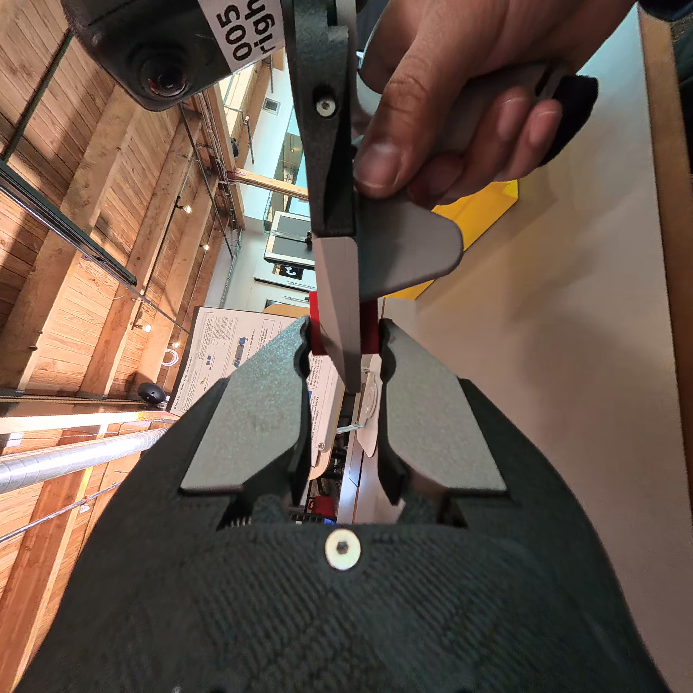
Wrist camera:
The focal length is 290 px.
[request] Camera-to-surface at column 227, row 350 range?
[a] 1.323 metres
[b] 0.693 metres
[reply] [b] 0.693 metres
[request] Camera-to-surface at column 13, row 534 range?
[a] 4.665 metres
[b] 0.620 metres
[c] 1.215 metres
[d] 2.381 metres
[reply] [d] 2.381 metres
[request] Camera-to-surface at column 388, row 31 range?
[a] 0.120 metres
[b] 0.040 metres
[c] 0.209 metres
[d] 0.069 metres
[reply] [a] 0.120 metres
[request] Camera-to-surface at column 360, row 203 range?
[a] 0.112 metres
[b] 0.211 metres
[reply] [a] 0.112 metres
